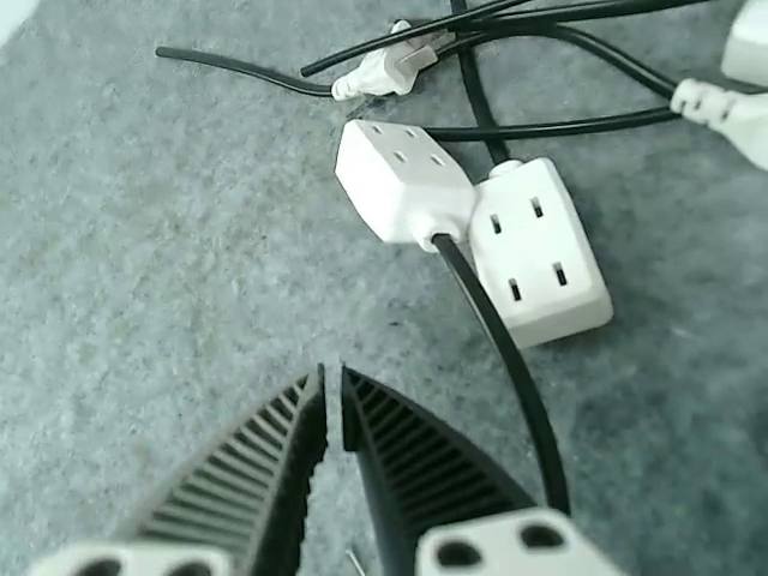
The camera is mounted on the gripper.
Query: Estimate the loose plug @ (x=384, y=75)'s real width, not how big it looks in the image. I need it in centimeters.
Result: approximately 1.6 centimetres
Query: Which is nearer in depth, the loose plug @ (x=384, y=75) or the three-socket cube @ (x=402, y=180)?
Result: the three-socket cube
